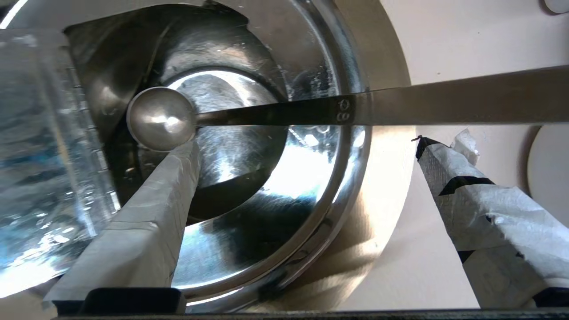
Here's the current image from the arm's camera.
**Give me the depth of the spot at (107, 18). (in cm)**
15.6 cm.

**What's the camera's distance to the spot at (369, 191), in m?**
0.177 m.

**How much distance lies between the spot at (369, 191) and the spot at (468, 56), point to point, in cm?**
12.3 cm.

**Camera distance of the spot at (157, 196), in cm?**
8.7 cm.

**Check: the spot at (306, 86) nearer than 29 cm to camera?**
Yes.

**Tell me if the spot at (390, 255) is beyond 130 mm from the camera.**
Yes.

